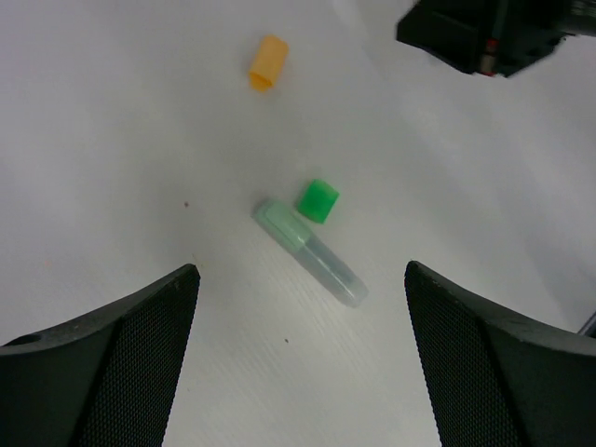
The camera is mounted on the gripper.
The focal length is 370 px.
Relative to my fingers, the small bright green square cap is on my right.
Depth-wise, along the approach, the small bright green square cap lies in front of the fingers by 134 mm.
